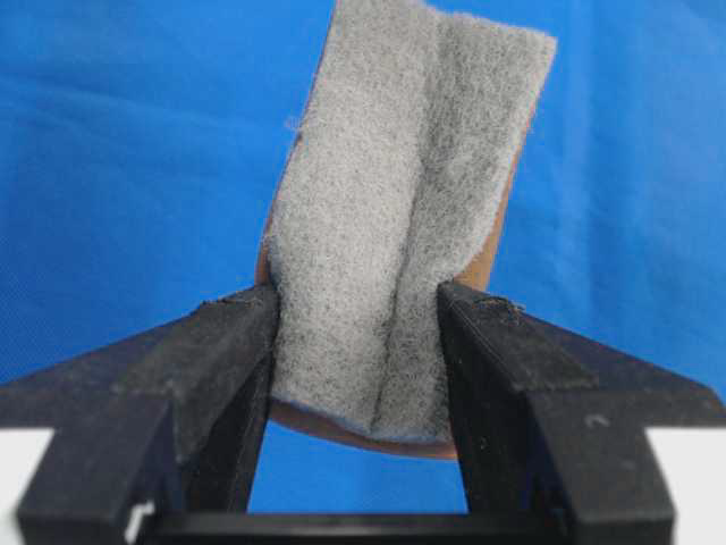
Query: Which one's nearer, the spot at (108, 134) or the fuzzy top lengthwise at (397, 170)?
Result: the fuzzy top lengthwise at (397, 170)
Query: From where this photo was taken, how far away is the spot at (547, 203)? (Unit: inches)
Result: 12.8 inches
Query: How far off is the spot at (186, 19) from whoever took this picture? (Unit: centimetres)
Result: 33.9 centimetres
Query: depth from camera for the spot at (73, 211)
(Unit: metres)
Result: 0.306 metres
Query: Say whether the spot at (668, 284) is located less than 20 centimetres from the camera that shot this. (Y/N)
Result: N
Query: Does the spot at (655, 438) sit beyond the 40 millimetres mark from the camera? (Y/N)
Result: Y
